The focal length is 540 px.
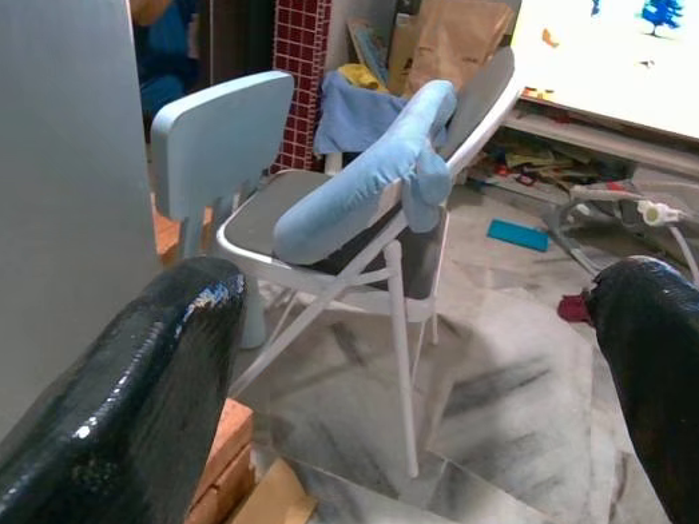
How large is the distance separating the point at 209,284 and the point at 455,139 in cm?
70.0

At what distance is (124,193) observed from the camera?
578mm

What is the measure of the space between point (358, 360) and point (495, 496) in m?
0.41

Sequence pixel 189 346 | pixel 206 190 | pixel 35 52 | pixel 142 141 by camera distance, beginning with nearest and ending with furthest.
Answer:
1. pixel 189 346
2. pixel 35 52
3. pixel 142 141
4. pixel 206 190

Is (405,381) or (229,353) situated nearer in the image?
(229,353)

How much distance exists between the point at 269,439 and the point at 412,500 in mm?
286

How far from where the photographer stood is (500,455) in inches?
41.53

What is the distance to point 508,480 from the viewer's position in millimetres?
1009

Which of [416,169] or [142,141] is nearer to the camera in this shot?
[142,141]

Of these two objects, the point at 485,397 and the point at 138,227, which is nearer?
the point at 138,227

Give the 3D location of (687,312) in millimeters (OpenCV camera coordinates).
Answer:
(48, 7, 74)

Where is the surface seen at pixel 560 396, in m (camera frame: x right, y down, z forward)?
(0.481, 0.306, 1.207)

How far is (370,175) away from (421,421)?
0.61 metres

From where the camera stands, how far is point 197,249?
911 mm

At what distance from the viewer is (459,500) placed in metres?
0.96

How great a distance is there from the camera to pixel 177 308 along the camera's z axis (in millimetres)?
74

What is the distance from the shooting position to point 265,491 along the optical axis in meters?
0.88

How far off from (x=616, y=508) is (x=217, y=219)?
2.961 ft

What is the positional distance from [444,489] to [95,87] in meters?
0.85

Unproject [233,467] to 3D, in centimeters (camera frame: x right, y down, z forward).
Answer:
(-18.0, 31.8, 84.8)

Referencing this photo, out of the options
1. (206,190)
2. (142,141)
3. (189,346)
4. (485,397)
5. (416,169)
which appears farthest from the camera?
(485,397)

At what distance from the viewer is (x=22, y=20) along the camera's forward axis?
0.42 m

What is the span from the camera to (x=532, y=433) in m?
1.11
